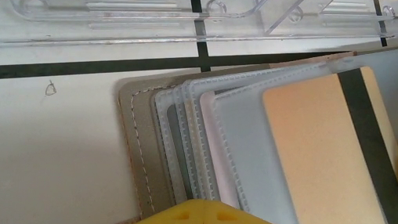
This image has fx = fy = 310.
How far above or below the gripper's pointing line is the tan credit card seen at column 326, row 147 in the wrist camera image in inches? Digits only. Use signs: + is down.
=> -0.4
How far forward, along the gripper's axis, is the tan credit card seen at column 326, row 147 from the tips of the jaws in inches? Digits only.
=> 0.8
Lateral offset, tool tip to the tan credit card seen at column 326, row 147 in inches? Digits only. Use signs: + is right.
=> 1.7
